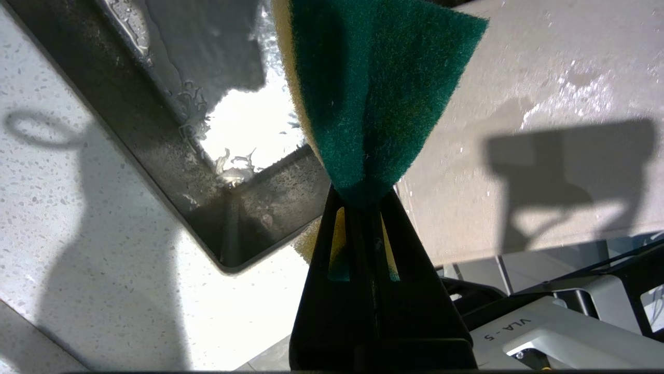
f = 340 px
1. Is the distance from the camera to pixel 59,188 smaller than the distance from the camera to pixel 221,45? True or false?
True
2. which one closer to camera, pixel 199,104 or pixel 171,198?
pixel 171,198
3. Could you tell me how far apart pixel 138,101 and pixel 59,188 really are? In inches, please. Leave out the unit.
8.2
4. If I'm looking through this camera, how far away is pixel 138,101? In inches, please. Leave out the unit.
17.5
